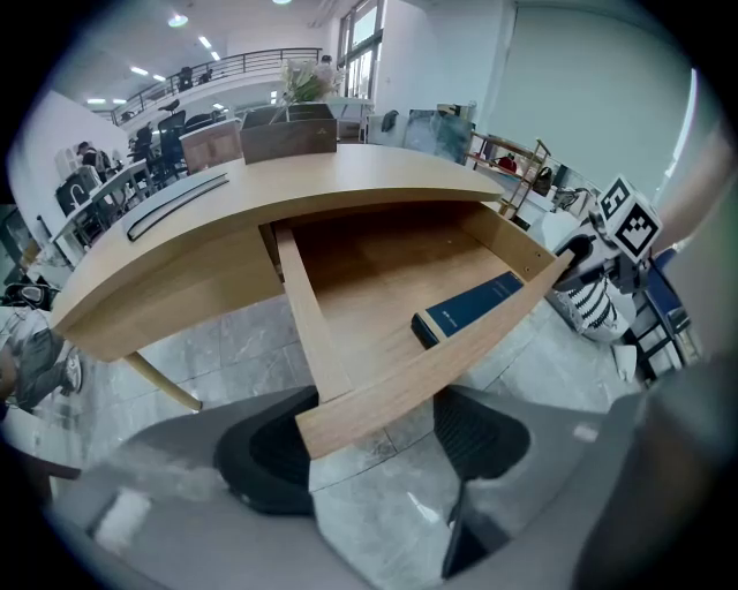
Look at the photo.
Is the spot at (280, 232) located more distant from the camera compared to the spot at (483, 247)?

no

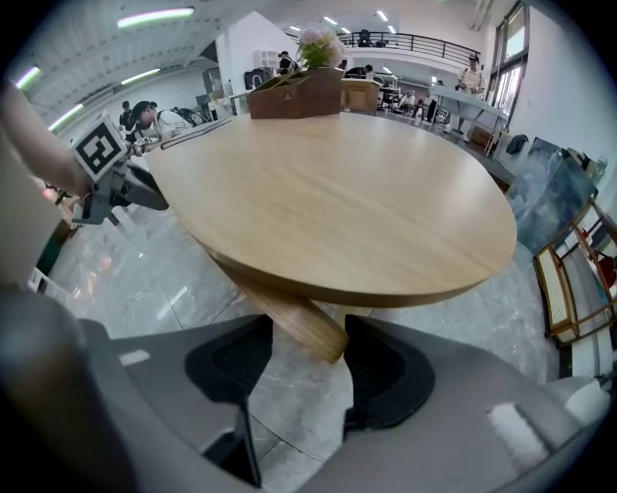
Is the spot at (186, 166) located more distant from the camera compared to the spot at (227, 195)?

yes

